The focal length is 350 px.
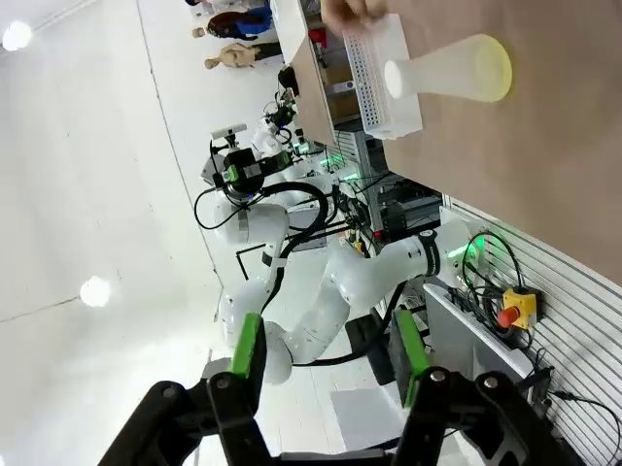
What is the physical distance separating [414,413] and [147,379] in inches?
174.87

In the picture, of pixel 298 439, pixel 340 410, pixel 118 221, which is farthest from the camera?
pixel 118 221

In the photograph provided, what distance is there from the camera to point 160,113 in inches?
155.71

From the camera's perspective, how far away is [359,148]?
1889 mm

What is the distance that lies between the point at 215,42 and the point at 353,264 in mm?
4056

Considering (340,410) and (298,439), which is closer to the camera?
(340,410)

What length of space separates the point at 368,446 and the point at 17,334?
5099 millimetres

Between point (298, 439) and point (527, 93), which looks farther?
point (298, 439)

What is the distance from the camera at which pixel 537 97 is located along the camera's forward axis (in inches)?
14.47

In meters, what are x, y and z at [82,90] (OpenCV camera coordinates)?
(-2.943, -1.862, 3.538)

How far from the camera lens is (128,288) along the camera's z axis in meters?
4.66

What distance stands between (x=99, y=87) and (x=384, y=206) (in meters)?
3.82

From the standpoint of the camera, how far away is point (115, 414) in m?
3.16

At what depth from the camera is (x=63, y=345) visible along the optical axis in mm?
4162

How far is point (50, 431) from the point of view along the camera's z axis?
2777 mm

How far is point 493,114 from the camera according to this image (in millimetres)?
475

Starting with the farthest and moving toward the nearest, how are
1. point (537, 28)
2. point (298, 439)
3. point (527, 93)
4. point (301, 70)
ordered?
point (298, 439) > point (301, 70) > point (527, 93) > point (537, 28)

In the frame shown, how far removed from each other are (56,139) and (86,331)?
2877 mm

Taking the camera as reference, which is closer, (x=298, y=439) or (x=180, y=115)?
(x=298, y=439)

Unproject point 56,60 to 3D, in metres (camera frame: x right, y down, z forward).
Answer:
(-3.320, -2.284, 3.275)

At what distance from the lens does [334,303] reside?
2.965 ft

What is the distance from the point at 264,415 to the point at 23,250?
162.96 inches

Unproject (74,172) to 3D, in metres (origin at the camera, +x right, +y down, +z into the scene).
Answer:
(-3.164, -0.855, 3.873)
